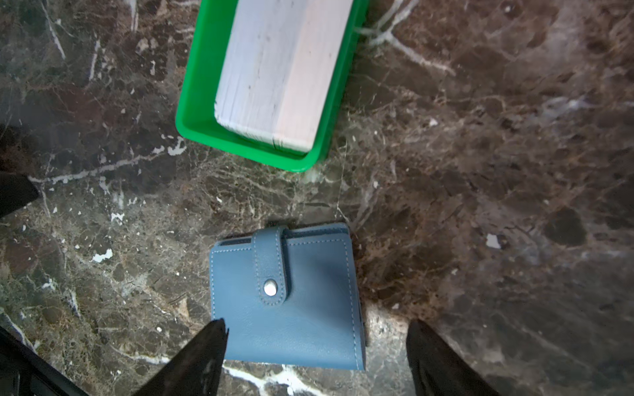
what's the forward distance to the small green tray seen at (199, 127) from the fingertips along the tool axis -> 8.5 cm
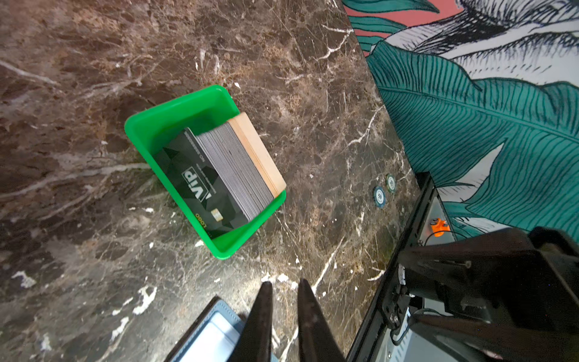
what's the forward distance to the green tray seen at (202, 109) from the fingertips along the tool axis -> 15.4 cm
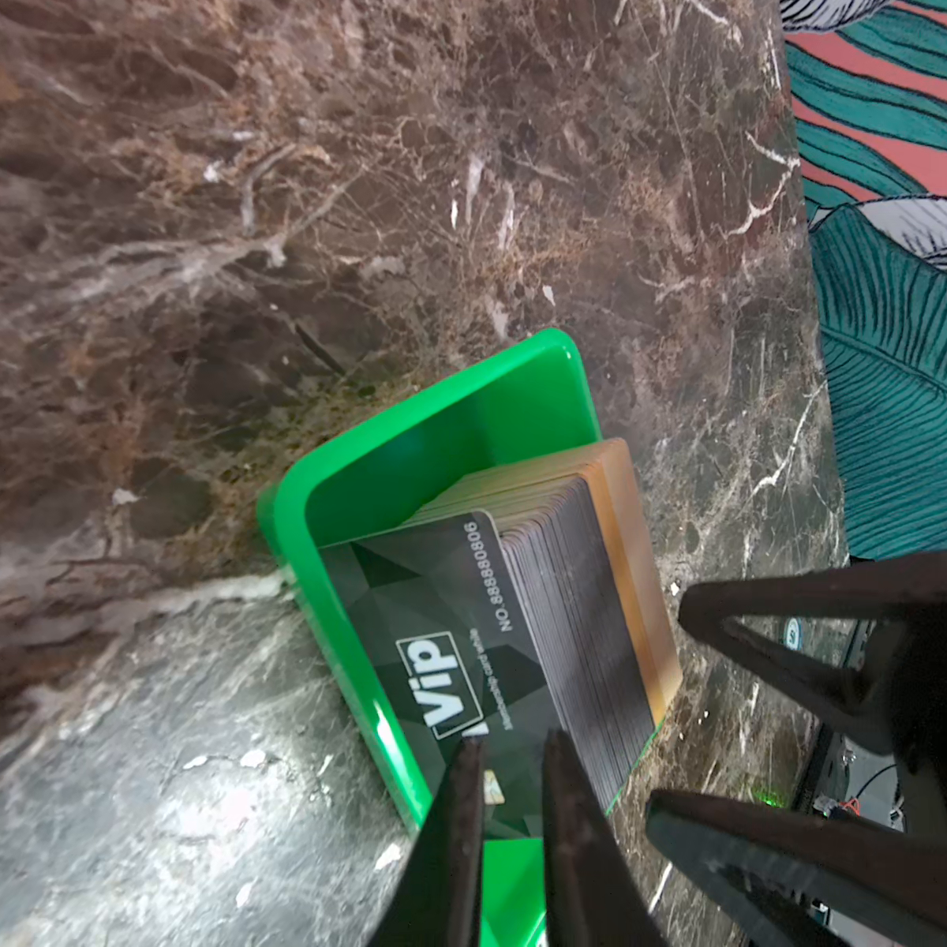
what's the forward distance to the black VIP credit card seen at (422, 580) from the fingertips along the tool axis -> 3.8 cm
